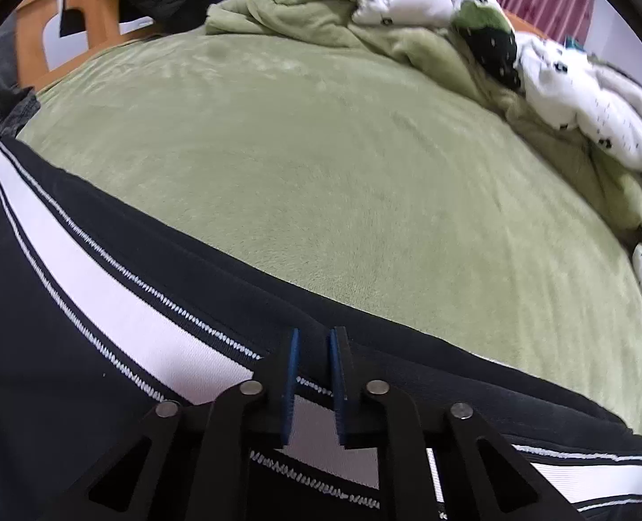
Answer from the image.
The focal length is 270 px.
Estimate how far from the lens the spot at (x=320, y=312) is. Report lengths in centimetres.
12.8 centimetres
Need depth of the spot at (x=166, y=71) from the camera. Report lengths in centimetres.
31.4 centimetres
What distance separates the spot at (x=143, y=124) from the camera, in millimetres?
218 millimetres
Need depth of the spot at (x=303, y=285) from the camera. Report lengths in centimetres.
14.7 centimetres
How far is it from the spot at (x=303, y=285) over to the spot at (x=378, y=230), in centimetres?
6.3 centimetres
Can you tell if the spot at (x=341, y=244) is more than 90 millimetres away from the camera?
Yep
